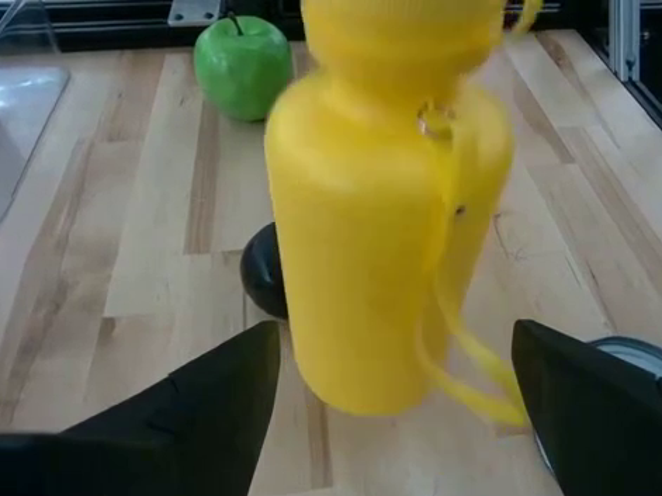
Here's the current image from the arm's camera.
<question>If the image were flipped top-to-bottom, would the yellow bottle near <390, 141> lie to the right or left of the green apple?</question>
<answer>right</answer>
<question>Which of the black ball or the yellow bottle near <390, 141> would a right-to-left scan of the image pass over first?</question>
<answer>the yellow bottle</answer>
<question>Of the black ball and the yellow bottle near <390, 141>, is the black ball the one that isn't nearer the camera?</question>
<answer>yes</answer>
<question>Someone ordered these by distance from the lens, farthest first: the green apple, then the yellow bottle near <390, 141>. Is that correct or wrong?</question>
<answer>correct</answer>
